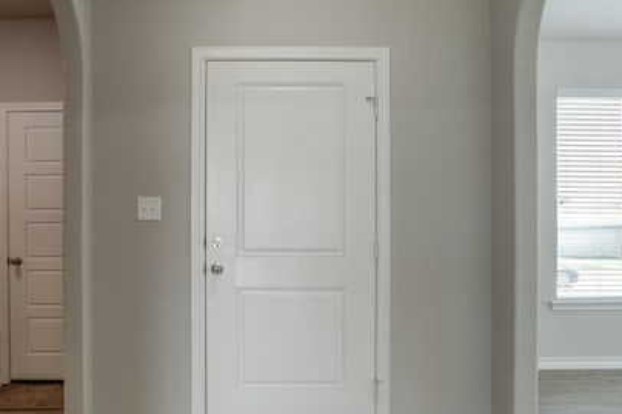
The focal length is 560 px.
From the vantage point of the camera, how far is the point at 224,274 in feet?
9.52

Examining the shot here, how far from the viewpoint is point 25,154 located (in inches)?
158

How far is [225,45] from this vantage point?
2946 millimetres

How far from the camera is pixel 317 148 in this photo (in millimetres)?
2946

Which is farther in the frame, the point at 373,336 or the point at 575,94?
the point at 575,94

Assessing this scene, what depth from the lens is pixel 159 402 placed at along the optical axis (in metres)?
2.83

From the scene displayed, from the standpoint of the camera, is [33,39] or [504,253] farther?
[33,39]

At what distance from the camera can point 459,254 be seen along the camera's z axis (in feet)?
9.65

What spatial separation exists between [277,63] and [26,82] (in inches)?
85.7

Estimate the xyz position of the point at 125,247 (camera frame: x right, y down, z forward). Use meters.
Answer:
(-0.97, 0.21, 2.87)

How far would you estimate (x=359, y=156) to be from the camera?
9.67ft

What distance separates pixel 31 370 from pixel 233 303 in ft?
6.73

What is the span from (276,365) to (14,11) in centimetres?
307

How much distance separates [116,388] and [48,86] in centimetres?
236

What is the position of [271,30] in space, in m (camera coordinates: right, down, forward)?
(-0.21, -0.92, 2.96)

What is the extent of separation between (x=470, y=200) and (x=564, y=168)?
78.7 inches

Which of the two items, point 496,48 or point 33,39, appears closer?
point 496,48

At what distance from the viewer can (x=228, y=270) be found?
2.91 metres

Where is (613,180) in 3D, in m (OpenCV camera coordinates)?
(2.43, -0.20, 4.57)

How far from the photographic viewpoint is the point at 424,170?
2955 millimetres

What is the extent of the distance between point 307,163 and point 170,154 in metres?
0.72
